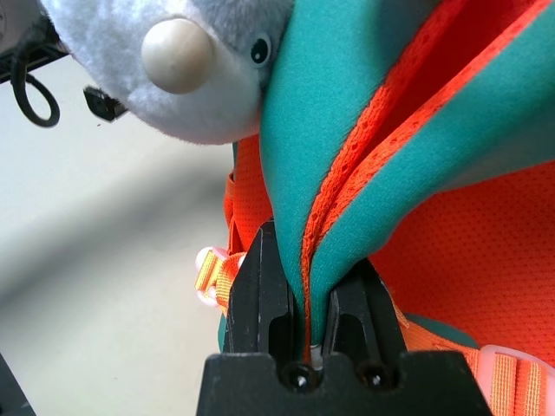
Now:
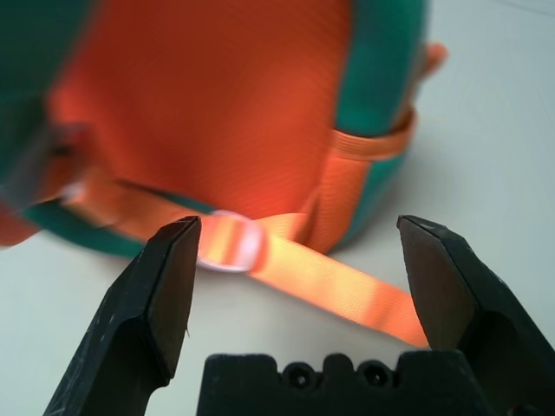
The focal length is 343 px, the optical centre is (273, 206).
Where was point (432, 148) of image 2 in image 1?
out of view
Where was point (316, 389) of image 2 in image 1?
on the gripper
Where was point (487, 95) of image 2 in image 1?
out of view
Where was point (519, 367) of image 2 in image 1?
on the gripper
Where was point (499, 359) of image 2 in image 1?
on the gripper
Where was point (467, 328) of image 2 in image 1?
on the gripper
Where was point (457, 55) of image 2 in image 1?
out of view
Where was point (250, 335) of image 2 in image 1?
out of view
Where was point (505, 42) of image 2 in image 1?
out of view
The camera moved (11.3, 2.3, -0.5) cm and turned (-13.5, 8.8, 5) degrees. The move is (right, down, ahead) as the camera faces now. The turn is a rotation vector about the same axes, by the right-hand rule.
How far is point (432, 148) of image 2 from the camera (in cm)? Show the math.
Match in image 1: out of view, so can't triangulate
Depth by eye ≈ 29.2 cm
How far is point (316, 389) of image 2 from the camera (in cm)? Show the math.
Match in image 1: it moves with the camera, so can't triangulate
Depth by eye ≈ 6.0 cm
